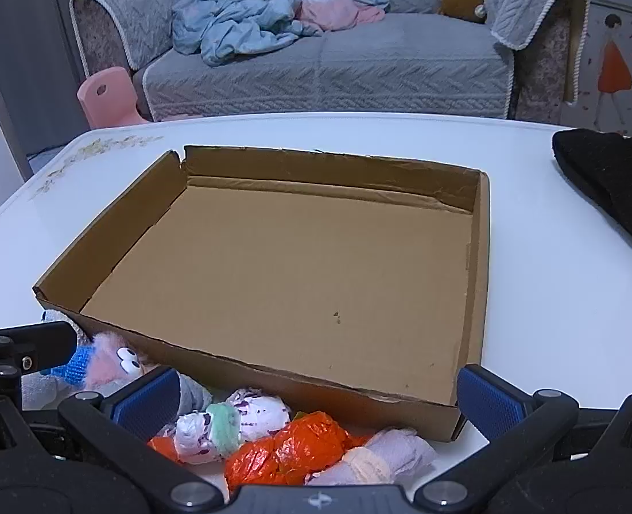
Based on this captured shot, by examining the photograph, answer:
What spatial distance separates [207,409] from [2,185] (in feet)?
5.189

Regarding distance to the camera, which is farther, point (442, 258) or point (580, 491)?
point (442, 258)

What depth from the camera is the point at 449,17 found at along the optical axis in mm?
1372

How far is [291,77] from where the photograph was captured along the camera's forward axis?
1188 mm

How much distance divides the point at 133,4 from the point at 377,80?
0.893m

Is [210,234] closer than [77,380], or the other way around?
[77,380]

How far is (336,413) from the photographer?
223 mm

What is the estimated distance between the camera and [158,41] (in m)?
1.352

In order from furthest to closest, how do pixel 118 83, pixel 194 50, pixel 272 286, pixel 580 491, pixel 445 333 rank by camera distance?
pixel 194 50 > pixel 118 83 > pixel 272 286 > pixel 445 333 > pixel 580 491

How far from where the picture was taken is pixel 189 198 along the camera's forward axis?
1.449 feet

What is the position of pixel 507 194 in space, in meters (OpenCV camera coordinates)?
(0.196, -0.065, 0.403)

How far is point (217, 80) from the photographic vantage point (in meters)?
1.220

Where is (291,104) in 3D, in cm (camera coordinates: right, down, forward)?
(-7.4, -46.6, 124.5)

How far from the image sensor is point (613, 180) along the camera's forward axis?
0.334 m

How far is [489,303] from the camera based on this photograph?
299mm

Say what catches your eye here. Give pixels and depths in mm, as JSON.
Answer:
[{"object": "shallow cardboard box", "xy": [480, 281], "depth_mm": 249}]

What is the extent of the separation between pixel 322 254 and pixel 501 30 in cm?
104.1

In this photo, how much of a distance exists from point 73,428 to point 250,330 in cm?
22.8
